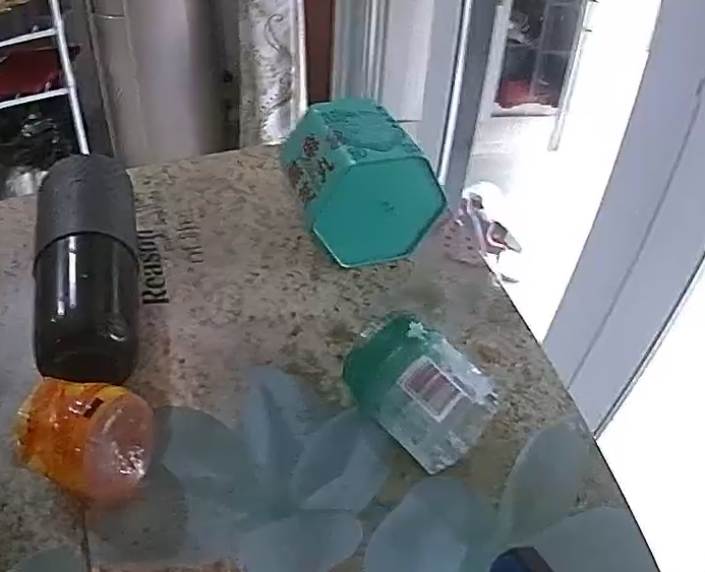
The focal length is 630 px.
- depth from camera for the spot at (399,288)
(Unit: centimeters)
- 46.8 centimeters.
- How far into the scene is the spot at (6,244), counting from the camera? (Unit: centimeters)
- 47.2 centimeters.
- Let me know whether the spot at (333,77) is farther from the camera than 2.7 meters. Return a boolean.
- False
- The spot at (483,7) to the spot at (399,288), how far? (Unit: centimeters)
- 76.5 centimeters.
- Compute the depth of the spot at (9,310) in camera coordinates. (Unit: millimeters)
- 419 millimeters.
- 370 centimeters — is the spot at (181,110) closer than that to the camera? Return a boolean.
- True
